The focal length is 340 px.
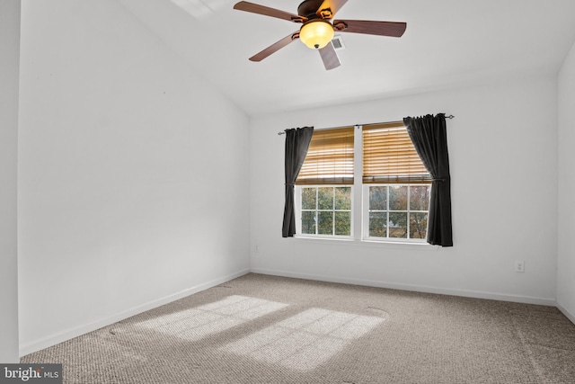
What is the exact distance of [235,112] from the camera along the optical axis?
4891mm

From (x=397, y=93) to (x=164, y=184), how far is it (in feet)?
9.67

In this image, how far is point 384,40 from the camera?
327 centimetres

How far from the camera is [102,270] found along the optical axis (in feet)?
9.93

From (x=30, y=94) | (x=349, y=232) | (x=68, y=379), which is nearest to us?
(x=68, y=379)

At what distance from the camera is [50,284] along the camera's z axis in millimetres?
2625

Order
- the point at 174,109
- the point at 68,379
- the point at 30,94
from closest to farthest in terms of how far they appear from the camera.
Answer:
the point at 68,379 < the point at 30,94 < the point at 174,109

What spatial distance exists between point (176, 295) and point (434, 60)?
3754mm

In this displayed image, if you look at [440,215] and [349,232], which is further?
[349,232]

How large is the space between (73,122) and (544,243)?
4677mm

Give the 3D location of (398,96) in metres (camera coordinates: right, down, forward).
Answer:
(1.39, -1.19, 4.21)

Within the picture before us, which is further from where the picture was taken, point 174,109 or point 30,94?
point 174,109

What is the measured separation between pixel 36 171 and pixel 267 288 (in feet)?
9.03

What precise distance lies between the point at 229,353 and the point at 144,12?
3.24 meters

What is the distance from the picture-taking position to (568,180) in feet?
10.4

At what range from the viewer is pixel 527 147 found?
11.8ft

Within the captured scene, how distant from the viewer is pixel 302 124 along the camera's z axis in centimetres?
482

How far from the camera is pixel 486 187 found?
12.4 ft

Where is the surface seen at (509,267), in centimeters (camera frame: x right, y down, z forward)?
(243, 82, 368)

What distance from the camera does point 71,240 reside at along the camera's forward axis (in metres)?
2.77

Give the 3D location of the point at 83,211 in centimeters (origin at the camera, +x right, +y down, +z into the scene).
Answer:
(-174, 17, 286)

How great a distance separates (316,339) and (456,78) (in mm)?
3103
